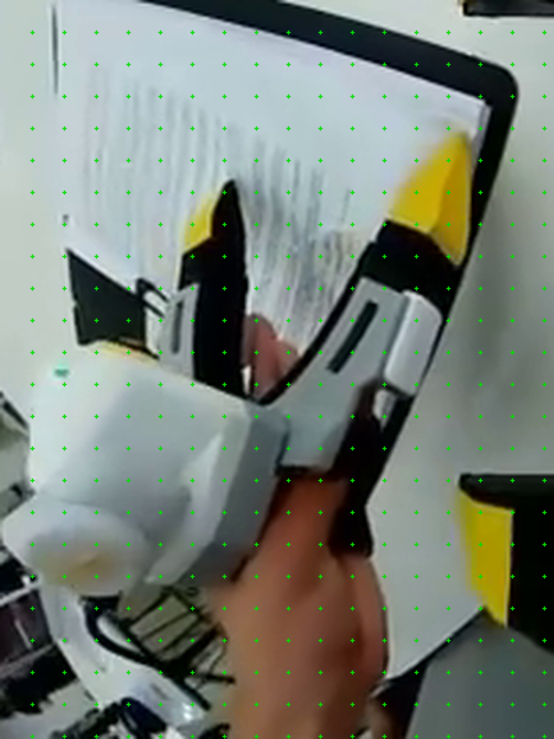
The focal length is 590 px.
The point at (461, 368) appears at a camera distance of 28 cm.
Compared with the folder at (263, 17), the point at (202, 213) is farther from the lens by 4 cm.
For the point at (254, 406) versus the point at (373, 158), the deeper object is the point at (373, 158).
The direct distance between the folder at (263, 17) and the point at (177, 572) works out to 24 cm.
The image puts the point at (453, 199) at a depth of 20 cm.
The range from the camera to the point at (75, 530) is 14 cm.
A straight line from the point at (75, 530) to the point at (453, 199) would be 16 cm long.
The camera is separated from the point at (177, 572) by 17 cm.
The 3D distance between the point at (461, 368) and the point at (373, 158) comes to 11 cm.
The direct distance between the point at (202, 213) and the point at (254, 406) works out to 14 cm.
